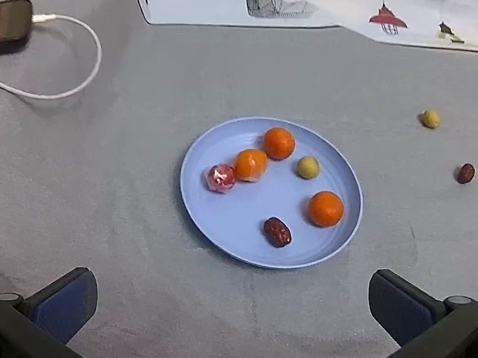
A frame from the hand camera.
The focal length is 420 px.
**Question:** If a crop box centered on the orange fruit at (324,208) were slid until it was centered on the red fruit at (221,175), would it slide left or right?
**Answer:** left

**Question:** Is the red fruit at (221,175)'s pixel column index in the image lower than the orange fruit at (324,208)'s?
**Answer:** yes

